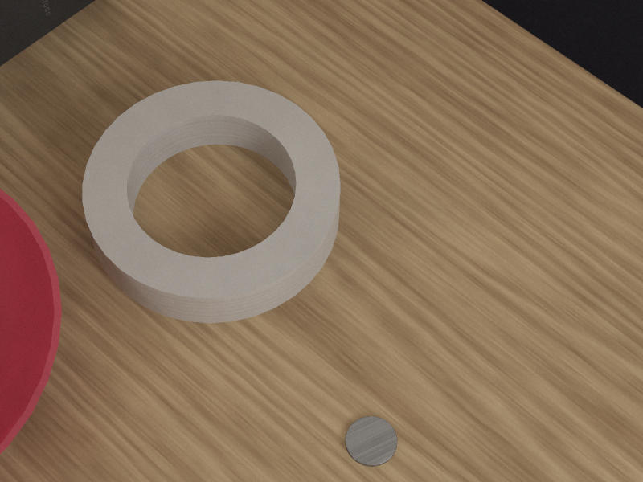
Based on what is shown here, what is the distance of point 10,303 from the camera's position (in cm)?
55.0

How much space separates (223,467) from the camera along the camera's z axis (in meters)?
0.531

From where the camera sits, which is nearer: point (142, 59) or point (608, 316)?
point (608, 316)

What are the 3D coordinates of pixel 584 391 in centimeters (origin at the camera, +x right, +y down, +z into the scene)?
(11.3, 6.5, 54.9)

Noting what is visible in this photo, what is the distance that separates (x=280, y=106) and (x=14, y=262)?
141 mm

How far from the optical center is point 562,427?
54.0 centimetres

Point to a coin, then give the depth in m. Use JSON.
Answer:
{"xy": [370, 441], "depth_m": 0.534}

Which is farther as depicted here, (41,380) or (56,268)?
(56,268)

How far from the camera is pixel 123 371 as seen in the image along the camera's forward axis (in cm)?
55.2

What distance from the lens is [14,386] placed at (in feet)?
1.731

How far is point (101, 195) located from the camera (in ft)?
1.866

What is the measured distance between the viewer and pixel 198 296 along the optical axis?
1.783ft

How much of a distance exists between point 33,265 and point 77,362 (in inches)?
1.87

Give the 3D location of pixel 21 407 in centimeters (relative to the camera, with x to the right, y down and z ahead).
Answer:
(-12.0, 6.7, 50.9)

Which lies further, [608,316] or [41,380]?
[608,316]

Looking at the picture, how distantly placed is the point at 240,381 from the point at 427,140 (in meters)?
0.153

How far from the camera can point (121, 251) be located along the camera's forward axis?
21.83 inches

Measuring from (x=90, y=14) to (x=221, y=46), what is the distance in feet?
0.232
